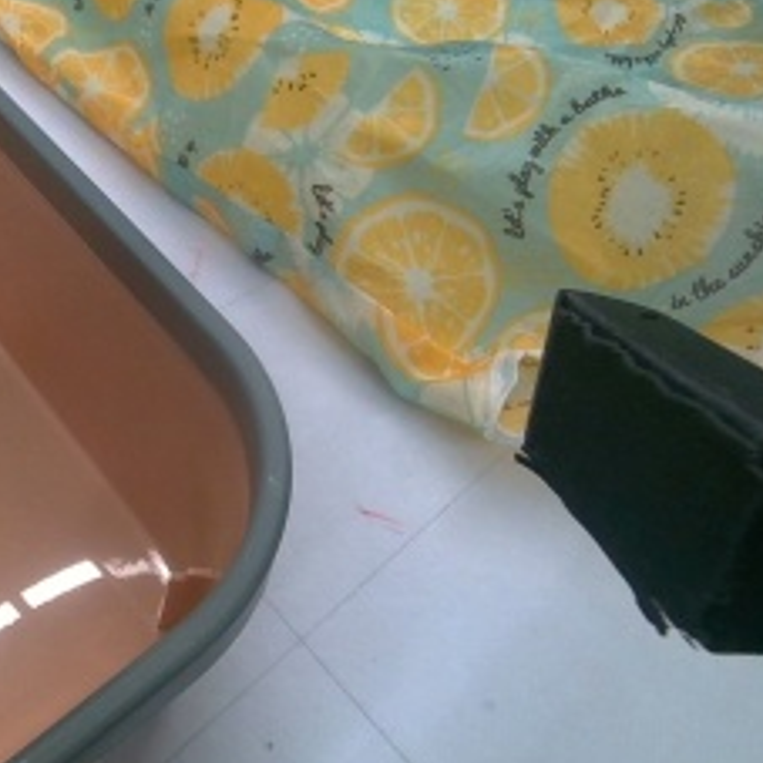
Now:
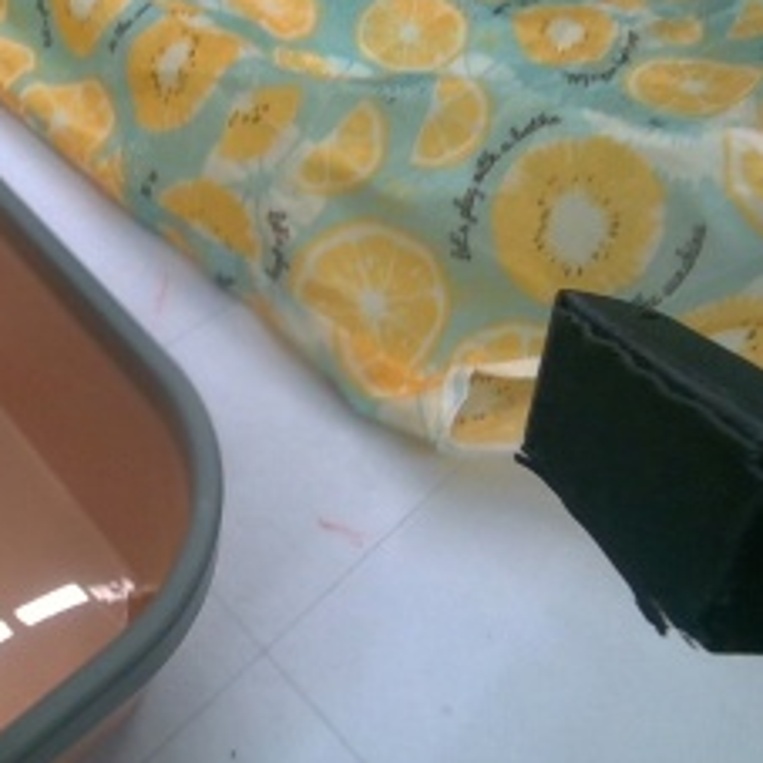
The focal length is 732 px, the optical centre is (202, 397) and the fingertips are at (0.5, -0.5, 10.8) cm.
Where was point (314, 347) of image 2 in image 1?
[355, 328]
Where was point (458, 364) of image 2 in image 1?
[507, 348]
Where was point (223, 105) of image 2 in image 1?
[267, 72]
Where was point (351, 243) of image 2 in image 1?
[397, 219]
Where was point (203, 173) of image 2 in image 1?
[244, 143]
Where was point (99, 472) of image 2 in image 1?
[131, 448]
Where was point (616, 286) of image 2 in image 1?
[677, 268]
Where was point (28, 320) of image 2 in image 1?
[70, 289]
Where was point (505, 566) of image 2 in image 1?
[550, 558]
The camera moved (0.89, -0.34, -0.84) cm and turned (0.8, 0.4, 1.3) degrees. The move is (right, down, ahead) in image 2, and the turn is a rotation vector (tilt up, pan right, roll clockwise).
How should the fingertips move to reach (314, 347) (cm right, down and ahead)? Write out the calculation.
Same point in image 1: (355, 328)
Lens distortion: small
Corrected for the turn = (355, 328) rotated by (-0.8, -0.4, -1.3) degrees = (348, 335)
Parallax in x = 348 − 314 = 34 px
Pixels from centre = 348 − 202 = 146 px
Depth = (focal length × move right − pixels from centre × move ahead) / parallax = (732 × 0.89 − 146 × (-0.84)) / 34 = (651.48 − (-122.64)) / 34 = 774.12 / 34 = 22.8 cm
Right of the camera = (x − centre x) × depth / focal length = (314 − 202) × 22.8 / 732 = 3.5 cm
Down from the camera = (y − centre y) × depth / focal length = (347 − 397) × 22.8 / 732 = -1.6 cm
Offset = (right, down, depth) − fingertips = (3.5, -1.6, 22.8) − (0.5, -0.5, 10.8) = (3.0, -1.1, 12.0) cm
Is that point where the fingertips would close? no
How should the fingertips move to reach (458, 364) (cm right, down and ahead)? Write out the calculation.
Same point in image 1: (507, 348)
Lens distortion: small
Corrected for the turn = (507, 348) rotated by (-0.8, -0.4, -1.3) degrees = (500, 352)
Parallax in x = 500 − 458 = 42 px
Pixels from centre = 500 − 202 = 298 px
Depth = (focal length × move right − pixels from centre × move ahead) / parallax = (732 × 0.89 − 298 × (-0.84)) / 42 = (651.48 − (-250.32)) / 42 = 901.8 / 42 = 21.5 cm
Right of the camera = (x − centre x) × depth / focal length = (458 − 202) × 21.5 / 732 = 7.5 cm
Down from the camera = (y − centre y) × depth / focal length = (364 − 397) × 21.5 / 732 = -1.0 cm
Offset = (right, down, depth) − fingertips = (7.5, -1.0, 21.5) − (0.5, -0.5, 10.8) = (7.0, -0.5, 10.7) cm
Is that point where the fingertips would close? no
